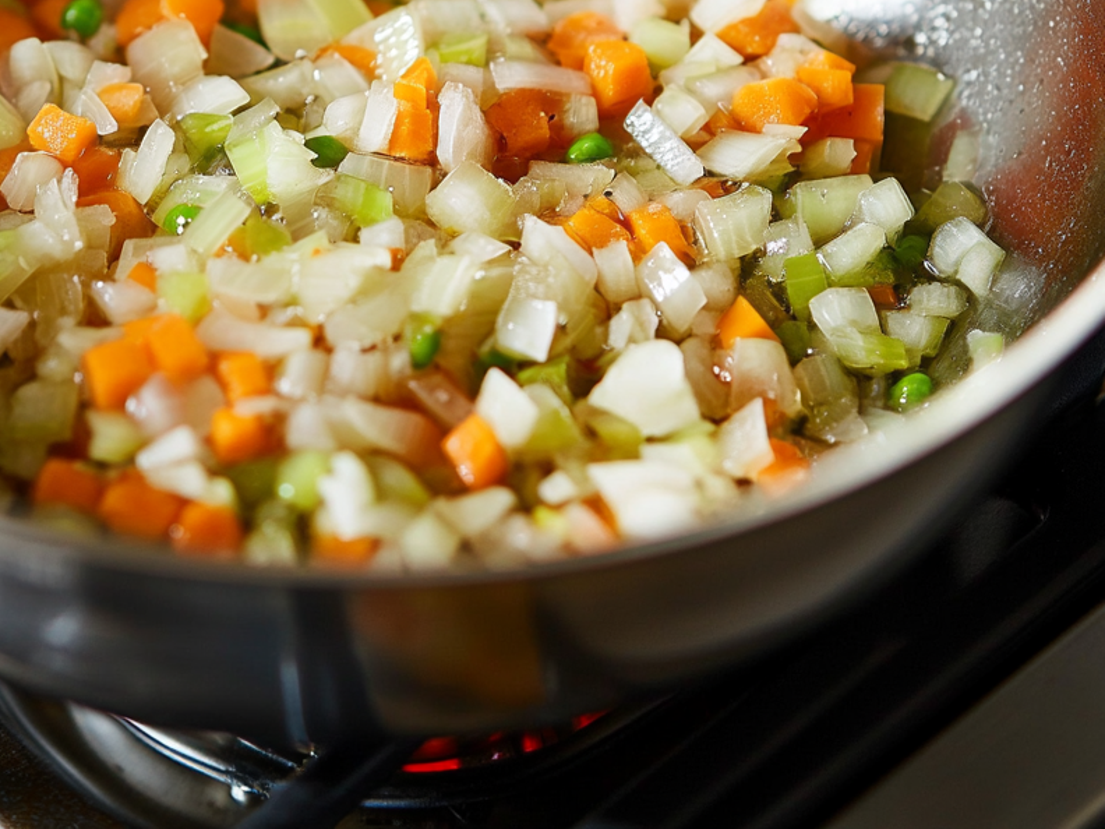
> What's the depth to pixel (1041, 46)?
31.9 cm.
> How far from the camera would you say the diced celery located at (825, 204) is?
32.4 cm.
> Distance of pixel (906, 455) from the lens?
23.7 cm.
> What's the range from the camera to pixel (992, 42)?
32.9 cm.
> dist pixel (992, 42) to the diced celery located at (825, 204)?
3.5 cm.
